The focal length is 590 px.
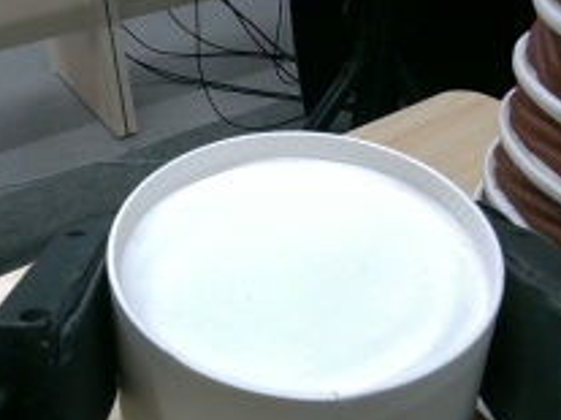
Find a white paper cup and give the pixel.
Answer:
(307, 283)

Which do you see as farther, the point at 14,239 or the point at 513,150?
the point at 14,239

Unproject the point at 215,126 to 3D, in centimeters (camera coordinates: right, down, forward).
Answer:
(-19.4, -24.7, 173.1)

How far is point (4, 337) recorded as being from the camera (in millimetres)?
66

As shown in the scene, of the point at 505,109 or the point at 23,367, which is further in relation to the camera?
the point at 505,109

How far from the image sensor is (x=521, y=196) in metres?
0.128

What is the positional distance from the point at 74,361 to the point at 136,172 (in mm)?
1531

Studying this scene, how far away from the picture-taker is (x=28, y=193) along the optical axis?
148.3 centimetres

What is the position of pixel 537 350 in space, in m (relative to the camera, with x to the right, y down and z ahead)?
(0.033, 0.018, 0.078)

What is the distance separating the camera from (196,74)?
1.867 metres

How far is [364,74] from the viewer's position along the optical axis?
4.526 feet

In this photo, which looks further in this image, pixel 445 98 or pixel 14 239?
pixel 14 239

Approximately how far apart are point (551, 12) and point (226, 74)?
1816mm

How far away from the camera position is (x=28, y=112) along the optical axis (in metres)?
1.774

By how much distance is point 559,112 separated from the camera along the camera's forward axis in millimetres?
115

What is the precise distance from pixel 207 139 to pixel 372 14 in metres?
0.601

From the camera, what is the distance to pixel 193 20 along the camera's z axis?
6.048 ft

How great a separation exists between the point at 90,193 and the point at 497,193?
145.5 centimetres
